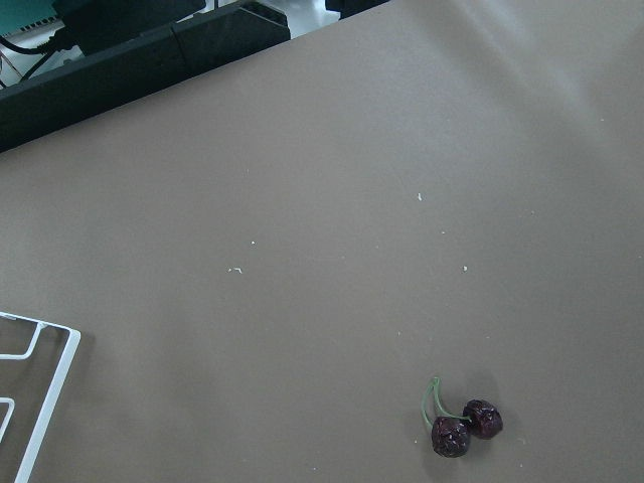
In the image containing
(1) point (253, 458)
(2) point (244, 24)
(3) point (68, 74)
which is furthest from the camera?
(2) point (244, 24)

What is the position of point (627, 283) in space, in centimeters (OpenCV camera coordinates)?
(24.6, 3.1, 37.6)

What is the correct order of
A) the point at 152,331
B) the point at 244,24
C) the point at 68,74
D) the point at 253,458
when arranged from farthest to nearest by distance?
the point at 244,24
the point at 68,74
the point at 152,331
the point at 253,458

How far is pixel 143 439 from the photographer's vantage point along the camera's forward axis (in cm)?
33.3

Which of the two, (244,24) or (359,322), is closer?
(359,322)

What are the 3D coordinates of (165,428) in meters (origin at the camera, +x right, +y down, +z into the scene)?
(-0.113, 0.132, 0.336)

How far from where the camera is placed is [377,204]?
398mm

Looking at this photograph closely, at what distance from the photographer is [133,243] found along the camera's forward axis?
0.385m

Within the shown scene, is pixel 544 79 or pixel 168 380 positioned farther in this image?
pixel 544 79

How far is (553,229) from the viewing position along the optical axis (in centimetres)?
39.2

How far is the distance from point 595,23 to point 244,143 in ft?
1.228

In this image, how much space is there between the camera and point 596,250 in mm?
385

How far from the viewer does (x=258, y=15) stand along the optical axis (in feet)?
1.404

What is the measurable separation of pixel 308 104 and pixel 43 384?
31.6 cm

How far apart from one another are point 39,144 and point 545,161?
45.0 cm

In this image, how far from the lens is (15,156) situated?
412 millimetres

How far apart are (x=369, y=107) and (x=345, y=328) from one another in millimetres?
206

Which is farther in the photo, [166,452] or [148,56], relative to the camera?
[148,56]

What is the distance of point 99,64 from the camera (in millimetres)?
391

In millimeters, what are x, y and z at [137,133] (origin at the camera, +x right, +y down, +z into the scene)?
(-167, -100, 421)

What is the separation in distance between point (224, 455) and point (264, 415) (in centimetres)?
3.8

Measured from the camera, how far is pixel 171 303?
367mm

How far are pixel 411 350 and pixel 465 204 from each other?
0.134 m
